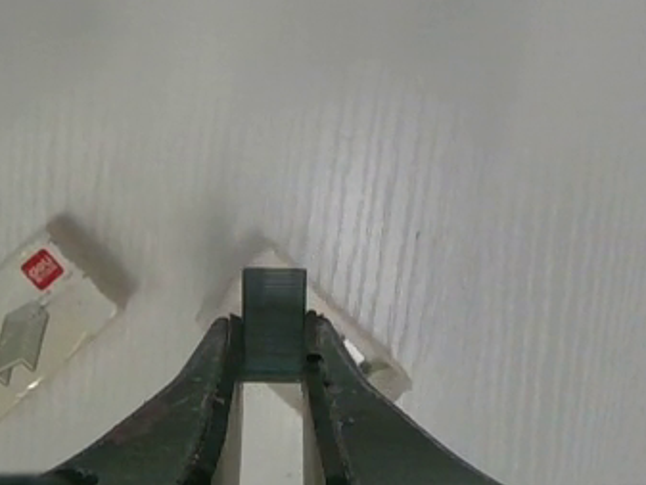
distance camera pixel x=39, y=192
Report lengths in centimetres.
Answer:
20.3
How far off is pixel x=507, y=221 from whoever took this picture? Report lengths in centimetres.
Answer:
22.5
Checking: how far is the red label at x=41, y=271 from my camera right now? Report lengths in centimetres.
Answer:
19.0
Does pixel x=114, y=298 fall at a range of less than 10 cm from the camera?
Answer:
no
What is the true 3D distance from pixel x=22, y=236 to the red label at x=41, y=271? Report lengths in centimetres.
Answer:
1.9
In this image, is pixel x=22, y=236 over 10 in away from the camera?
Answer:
no
